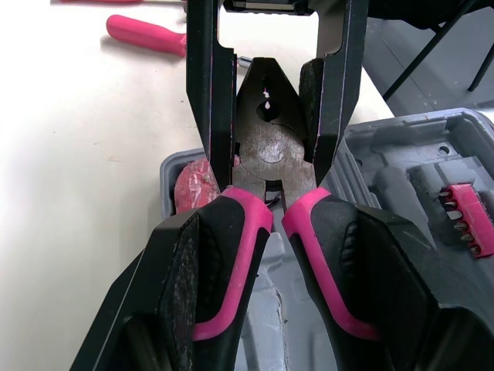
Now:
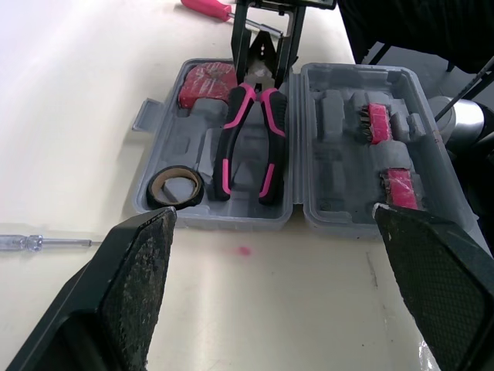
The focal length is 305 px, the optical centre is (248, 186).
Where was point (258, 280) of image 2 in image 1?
out of view
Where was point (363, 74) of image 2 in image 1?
[417, 129]
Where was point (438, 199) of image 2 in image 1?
out of view
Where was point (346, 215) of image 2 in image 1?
out of view
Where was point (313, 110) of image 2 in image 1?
hidden
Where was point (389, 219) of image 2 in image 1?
on the gripper
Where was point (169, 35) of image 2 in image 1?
[112, 101]
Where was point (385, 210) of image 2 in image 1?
on the gripper
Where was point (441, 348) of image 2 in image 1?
on the gripper
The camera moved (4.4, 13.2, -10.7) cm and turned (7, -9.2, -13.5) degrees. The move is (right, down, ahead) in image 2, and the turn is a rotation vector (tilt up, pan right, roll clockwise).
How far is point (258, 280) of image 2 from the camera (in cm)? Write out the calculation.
Match in image 1: out of view, so can't triangulate
Depth ≈ 19.5 cm
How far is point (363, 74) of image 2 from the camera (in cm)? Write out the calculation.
Match in image 1: (417, 129)
Lens distortion: small
Without the rotation = (417, 129) rotated by (-7, 9.2, 13.5) degrees = (491, 214)
Parallax in y = 214 − 74 = 140 px
Pixels from centre = 214 − 186 = 28 px
Depth = (focal length × move down − pixels from centre × move ahead) ÷ parallax = (305 × 13.2 − 28 × (-10.7)) ÷ 140 = (4026 − (-299.6)) ÷ 140 = 4325.6 ÷ 140 = 30.9 cm
